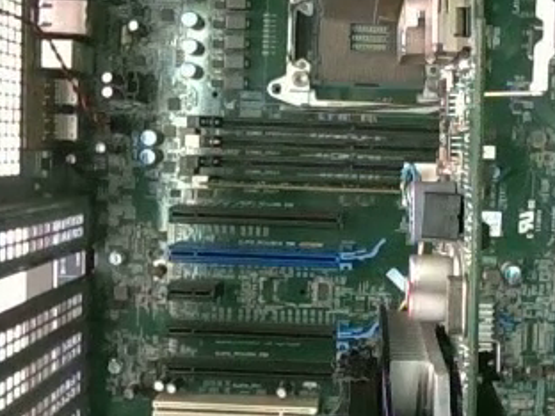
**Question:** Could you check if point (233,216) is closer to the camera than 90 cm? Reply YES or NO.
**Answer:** YES

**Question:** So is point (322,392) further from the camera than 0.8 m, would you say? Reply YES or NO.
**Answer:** NO

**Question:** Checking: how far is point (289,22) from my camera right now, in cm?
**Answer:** 36

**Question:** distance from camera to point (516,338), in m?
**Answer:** 0.36

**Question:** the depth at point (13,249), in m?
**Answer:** 0.31

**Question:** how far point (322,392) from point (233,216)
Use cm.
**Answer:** 11

